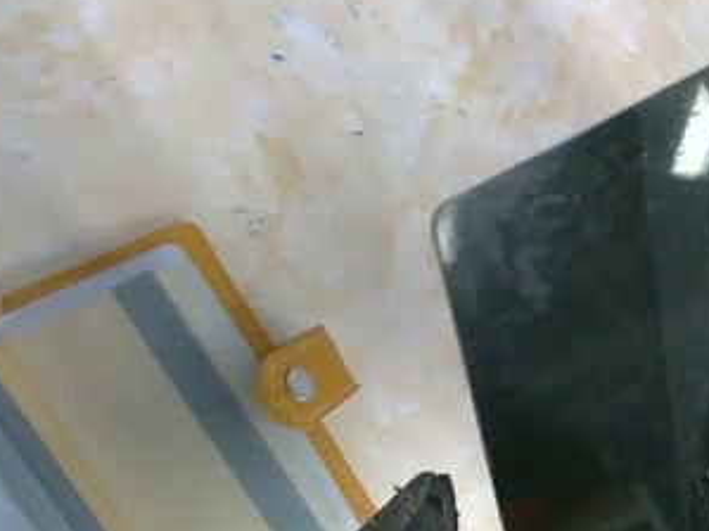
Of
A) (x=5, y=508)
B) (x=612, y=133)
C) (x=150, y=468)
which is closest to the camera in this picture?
(x=612, y=133)

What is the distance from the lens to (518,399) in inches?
5.19

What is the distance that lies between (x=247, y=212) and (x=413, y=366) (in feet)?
0.228

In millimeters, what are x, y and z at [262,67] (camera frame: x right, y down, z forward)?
(-27, -61, 341)

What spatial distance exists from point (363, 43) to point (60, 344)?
165 mm

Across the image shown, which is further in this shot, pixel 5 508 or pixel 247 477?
pixel 247 477

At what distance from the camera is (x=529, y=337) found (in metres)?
0.130

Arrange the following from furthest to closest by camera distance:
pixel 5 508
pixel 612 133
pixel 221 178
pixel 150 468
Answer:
pixel 221 178 > pixel 150 468 > pixel 5 508 > pixel 612 133

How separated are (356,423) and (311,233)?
6.1cm

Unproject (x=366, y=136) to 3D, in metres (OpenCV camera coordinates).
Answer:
(0.006, -0.043, 0.356)

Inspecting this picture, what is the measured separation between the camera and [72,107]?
298 mm

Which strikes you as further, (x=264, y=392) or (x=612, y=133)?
(x=264, y=392)

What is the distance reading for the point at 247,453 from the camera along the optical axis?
275mm

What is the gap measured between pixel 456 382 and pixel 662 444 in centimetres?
18.7

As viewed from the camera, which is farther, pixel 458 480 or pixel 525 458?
pixel 458 480

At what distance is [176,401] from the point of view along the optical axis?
0.885 ft

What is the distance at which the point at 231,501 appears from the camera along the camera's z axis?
0.267m

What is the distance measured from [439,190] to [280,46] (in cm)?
7.1

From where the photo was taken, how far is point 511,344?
0.421 feet

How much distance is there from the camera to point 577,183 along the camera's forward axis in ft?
0.418

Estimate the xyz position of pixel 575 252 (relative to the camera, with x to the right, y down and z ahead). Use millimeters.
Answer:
(28, -2, 130)

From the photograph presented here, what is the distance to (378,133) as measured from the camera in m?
0.360

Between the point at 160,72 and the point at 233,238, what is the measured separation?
0.052m
